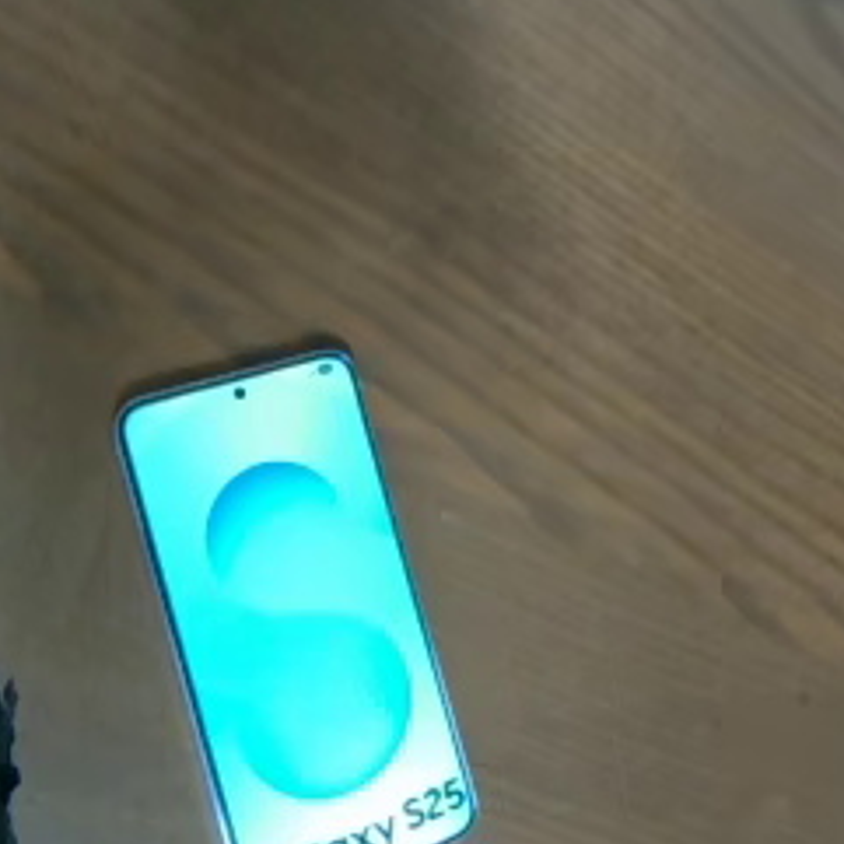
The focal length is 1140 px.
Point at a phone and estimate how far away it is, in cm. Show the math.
Position in the image: (243, 446)
Endpoints: (185, 666), (417, 600)
Size in the image = √((417 - 185)² + (666 - 600)²) = 241 px
Physical size ≈ 6.7 cm
Distance from the camera = focal length × physical size / size in the image = 1140 × 6.7 / 241 = 31.7 cm
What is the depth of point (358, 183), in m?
0.354
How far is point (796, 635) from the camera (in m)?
0.408
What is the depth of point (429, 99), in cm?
37.1
